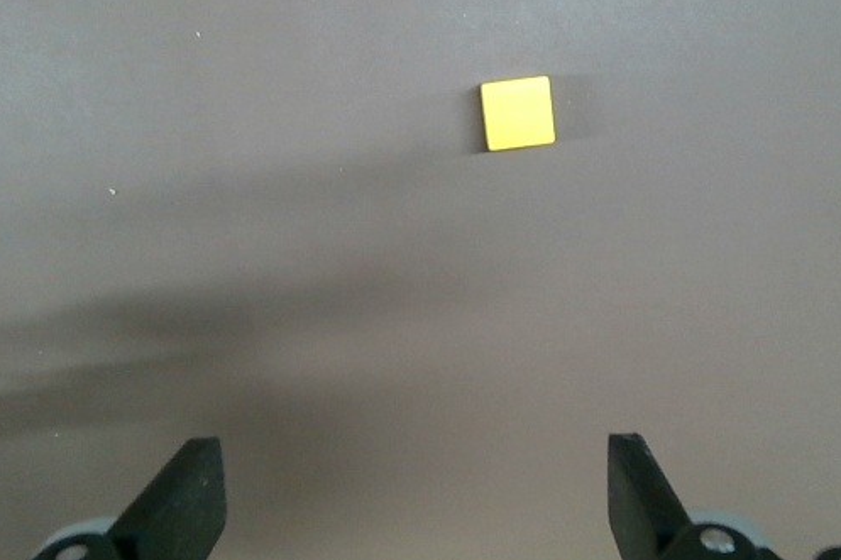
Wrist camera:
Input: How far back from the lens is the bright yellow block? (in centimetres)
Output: About 51.6 centimeters.
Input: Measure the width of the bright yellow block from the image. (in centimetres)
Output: My estimate is 5.3 centimeters.
